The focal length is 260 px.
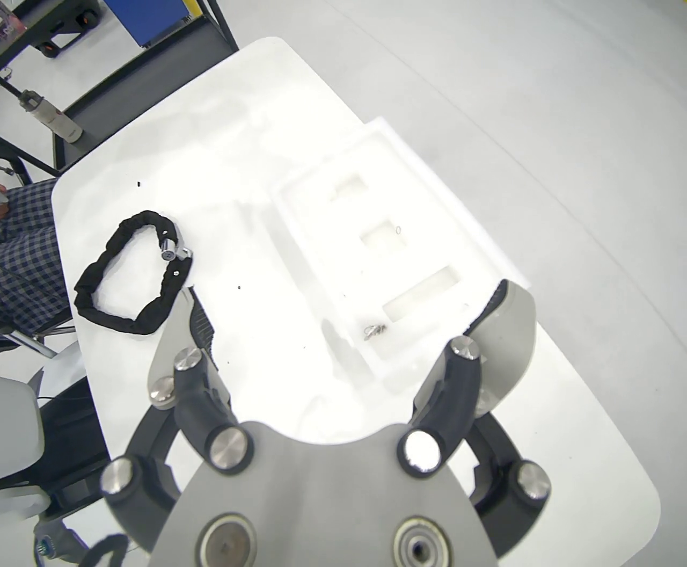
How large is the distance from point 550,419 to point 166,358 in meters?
0.384

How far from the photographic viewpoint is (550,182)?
0.928 m

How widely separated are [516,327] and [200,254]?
0.430 meters

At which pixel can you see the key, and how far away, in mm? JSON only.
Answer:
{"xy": [374, 332], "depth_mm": 294}

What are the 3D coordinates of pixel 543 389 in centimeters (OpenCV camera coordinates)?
(24.8, 13.4, 27.9)

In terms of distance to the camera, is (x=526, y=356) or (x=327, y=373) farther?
(x=327, y=373)

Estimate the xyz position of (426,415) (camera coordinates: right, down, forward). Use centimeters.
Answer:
(2.4, 3.6, 6.4)

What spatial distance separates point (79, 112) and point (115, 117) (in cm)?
26.4

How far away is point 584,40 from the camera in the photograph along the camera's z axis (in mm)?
1076

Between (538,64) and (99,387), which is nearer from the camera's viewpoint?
(99,387)

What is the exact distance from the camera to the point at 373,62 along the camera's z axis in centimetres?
127.2

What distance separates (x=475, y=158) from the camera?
1.020 metres

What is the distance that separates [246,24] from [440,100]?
143.8cm

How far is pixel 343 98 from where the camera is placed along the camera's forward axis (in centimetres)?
124.4

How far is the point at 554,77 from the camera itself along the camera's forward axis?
3.456ft

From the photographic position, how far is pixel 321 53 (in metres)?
1.365

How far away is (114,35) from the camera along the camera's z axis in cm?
196.4

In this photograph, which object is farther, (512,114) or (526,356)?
(512,114)

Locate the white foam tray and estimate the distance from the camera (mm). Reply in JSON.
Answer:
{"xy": [399, 148], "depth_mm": 351}
